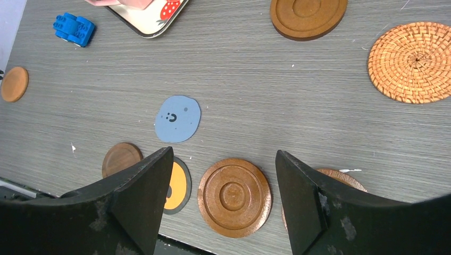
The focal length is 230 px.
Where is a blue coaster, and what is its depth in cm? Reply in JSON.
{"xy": [177, 119], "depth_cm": 38.7}
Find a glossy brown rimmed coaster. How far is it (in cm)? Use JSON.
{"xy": [234, 192], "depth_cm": 32.9}
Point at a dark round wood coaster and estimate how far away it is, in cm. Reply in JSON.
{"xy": [124, 155], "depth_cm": 40.7}
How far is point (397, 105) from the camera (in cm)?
28.4
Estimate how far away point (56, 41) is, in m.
0.542
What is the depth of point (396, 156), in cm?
27.5
